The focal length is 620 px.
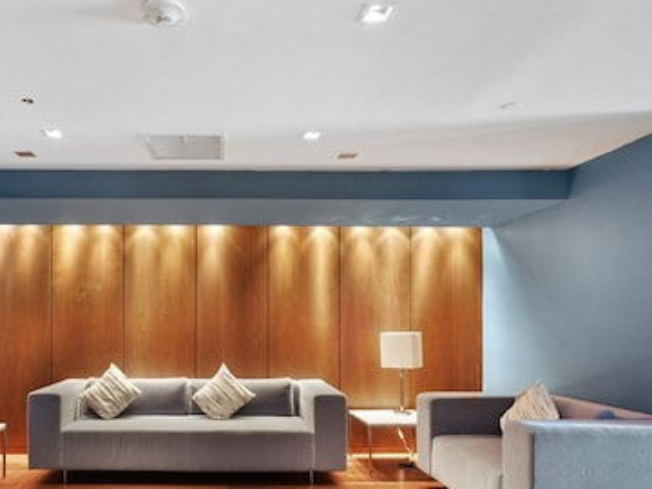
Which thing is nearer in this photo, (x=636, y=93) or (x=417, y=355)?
(x=636, y=93)

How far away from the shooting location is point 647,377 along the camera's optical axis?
407 cm

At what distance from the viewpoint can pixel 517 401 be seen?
4588 millimetres

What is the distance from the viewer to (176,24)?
249 cm

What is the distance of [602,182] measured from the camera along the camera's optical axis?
187 inches

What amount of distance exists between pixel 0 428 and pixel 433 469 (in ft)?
11.0

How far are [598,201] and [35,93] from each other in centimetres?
382

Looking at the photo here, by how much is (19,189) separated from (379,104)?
9.67 feet

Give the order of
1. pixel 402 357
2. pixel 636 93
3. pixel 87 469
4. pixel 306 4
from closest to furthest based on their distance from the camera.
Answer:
pixel 306 4, pixel 636 93, pixel 87 469, pixel 402 357

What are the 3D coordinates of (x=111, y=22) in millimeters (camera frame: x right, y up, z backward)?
(-854, 875, -2456)

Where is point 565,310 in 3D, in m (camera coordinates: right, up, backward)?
(1.80, -0.52, -5.02)

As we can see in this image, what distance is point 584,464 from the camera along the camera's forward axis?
3410 mm

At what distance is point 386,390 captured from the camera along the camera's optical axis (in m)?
6.27

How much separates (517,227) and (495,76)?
2.91 meters

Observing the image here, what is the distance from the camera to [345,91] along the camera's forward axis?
3.35 meters

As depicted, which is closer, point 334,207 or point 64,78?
point 64,78

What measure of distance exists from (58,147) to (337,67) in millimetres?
2221

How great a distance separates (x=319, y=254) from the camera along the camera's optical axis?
6280mm

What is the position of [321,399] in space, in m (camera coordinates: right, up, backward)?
(-0.04, -1.24, -4.93)

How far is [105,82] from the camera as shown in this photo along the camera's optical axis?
3065mm

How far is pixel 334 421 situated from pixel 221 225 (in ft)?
7.30

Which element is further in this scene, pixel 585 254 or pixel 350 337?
pixel 350 337

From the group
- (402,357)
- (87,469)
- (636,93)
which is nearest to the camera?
(636,93)
